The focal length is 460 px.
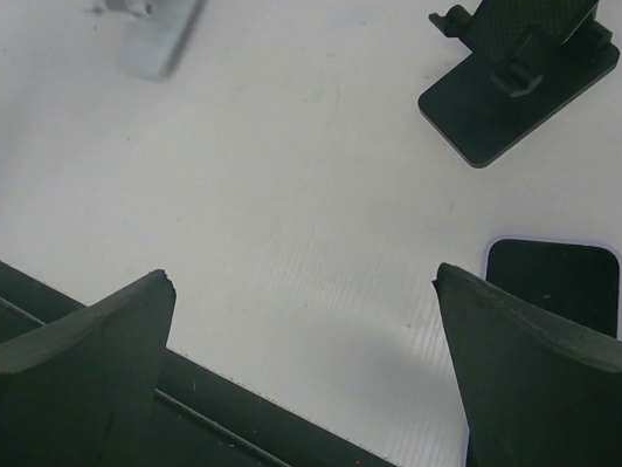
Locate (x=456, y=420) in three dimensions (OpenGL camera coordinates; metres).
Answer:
(0.088, -0.113, -0.277)

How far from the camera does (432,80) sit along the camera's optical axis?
33.1 cm

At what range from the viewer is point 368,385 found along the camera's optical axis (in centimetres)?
30.0

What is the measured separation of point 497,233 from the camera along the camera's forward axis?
291mm

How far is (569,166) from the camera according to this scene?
284mm

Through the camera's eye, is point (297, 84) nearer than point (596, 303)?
No

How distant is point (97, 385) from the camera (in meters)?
0.10

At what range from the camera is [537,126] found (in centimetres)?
29.4

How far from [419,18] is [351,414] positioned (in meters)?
0.29

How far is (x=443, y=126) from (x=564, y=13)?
0.11 meters

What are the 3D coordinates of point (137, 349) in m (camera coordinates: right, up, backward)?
(-0.045, -0.030, -0.117)

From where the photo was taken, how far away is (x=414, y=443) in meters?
0.28

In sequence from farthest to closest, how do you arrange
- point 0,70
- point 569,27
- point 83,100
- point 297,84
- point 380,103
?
point 0,70
point 83,100
point 297,84
point 380,103
point 569,27

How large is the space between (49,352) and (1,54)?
615 millimetres

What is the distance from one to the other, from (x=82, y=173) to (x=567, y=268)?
422 mm

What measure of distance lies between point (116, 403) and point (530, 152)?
0.924 ft

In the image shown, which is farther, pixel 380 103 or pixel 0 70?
pixel 0 70

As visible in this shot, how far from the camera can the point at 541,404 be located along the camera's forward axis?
8.4 centimetres

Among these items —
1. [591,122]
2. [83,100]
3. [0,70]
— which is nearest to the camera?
[591,122]

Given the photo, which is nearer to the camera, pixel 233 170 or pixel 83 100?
pixel 233 170

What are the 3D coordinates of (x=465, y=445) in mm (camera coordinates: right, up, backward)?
(92, -125, -272)

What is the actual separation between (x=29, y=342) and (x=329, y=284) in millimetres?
247

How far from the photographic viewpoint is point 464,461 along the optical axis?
0.887 feet
